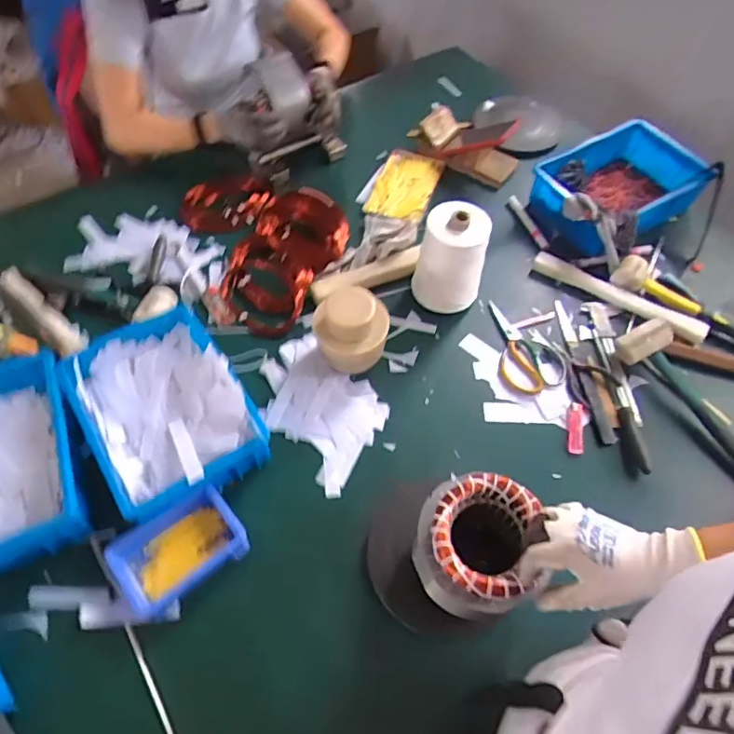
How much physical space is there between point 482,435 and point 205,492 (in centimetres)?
40.5

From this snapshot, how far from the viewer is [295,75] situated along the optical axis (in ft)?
3.343

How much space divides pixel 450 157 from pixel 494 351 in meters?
0.484

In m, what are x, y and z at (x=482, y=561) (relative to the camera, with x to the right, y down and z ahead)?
(0.152, 0.255, 0.694)

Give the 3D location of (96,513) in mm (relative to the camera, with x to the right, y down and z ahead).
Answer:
(-359, 195, 702)

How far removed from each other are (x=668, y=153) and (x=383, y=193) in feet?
2.094

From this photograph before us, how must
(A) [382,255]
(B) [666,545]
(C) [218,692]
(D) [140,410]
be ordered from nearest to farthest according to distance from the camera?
1. (B) [666,545]
2. (C) [218,692]
3. (D) [140,410]
4. (A) [382,255]

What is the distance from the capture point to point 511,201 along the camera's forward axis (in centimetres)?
108.8

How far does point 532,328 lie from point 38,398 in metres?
0.785

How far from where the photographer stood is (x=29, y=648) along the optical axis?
624 mm

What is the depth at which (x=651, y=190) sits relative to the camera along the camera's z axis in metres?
1.089

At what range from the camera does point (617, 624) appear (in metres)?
0.494

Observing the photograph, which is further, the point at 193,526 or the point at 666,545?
the point at 193,526

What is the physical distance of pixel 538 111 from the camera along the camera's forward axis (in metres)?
1.272

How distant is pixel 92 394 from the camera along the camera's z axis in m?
0.770

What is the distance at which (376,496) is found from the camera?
0.777 m

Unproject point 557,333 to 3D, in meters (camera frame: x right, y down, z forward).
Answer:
(0.328, -0.059, 0.909)

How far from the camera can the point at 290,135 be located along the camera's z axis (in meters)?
1.065

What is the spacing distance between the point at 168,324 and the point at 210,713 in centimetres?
53.5

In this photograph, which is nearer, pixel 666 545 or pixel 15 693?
pixel 666 545

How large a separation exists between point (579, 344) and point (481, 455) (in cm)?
28.1

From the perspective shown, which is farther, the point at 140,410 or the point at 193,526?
the point at 140,410

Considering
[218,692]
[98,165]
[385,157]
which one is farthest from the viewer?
[98,165]
